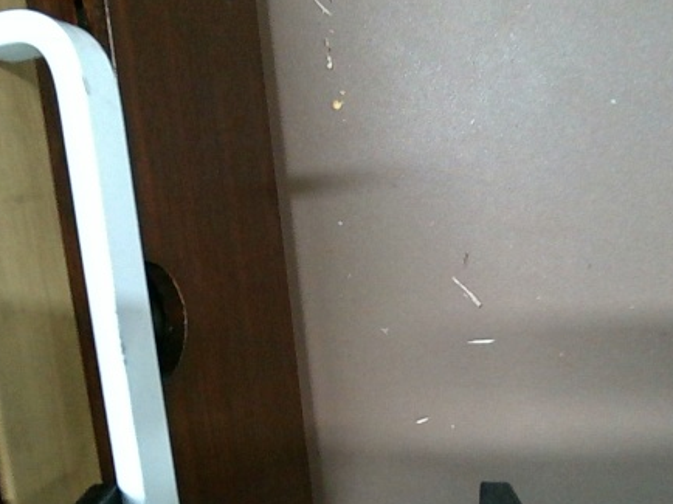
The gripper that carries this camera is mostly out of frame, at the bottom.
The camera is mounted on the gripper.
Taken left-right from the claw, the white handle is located 64mm left.
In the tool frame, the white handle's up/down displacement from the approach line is 118mm up.
